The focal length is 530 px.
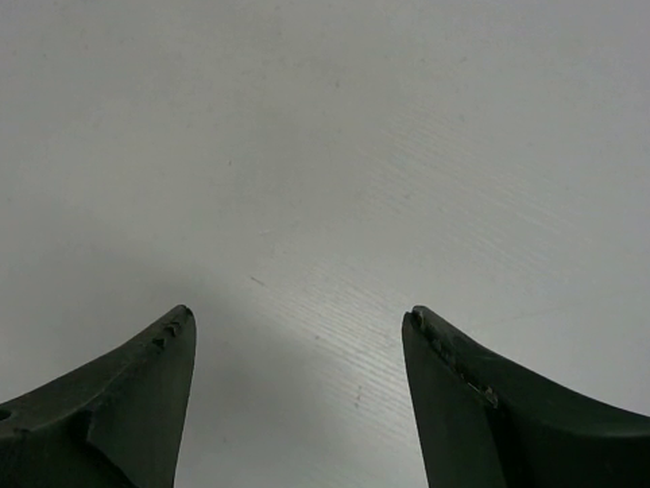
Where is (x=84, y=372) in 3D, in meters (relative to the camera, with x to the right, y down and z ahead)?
(-0.044, 0.023, 0.095)

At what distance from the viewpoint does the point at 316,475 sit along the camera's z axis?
31.9cm

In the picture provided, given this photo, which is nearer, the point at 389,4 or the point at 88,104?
the point at 88,104

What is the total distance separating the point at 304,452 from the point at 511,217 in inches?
7.92

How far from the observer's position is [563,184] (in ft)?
1.19

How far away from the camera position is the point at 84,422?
7.3cm

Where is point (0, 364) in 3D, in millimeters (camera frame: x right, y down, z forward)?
(-201, 75, 321)

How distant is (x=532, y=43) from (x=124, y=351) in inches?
14.75

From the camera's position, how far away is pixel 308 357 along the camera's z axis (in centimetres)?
33.2

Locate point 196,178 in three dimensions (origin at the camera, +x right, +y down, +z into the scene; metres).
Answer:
(-0.086, -0.044, 0.350)

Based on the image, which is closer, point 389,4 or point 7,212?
point 7,212

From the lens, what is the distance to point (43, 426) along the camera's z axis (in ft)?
0.22

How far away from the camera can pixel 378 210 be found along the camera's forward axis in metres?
0.35

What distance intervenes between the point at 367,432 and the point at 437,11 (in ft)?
0.97

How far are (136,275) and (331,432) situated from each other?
0.16 m

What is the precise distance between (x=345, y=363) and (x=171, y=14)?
271 millimetres

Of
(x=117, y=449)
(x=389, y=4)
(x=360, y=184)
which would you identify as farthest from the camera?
(x=389, y=4)

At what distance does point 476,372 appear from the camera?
96mm

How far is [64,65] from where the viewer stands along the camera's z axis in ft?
1.18

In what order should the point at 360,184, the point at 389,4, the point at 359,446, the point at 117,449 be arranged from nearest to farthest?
the point at 117,449 < the point at 359,446 < the point at 360,184 < the point at 389,4

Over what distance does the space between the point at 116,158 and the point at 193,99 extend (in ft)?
0.22

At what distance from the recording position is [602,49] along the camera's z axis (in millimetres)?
386

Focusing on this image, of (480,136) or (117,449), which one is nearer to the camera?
(117,449)
